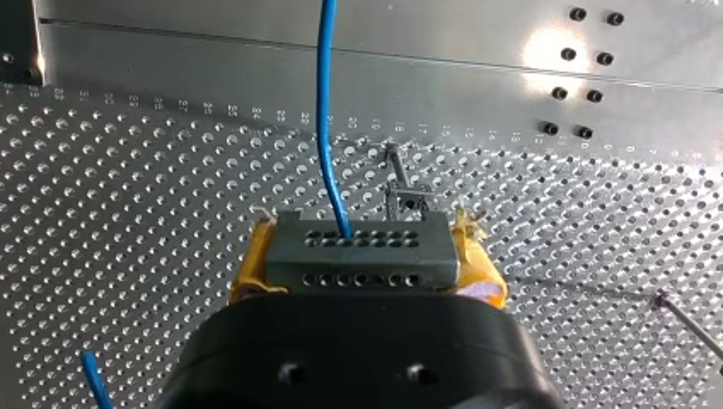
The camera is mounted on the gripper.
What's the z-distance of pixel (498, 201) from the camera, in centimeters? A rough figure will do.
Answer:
Looks like 46 cm.
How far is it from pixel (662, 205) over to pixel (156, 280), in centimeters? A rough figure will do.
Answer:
47 cm or so.
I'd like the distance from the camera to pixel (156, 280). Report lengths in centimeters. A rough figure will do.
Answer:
Maybe 48 cm.
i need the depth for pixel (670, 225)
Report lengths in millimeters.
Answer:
Estimated at 469 mm.
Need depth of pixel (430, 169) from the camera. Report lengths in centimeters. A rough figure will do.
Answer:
45 cm, roughly.
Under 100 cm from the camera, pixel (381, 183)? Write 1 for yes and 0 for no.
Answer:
1
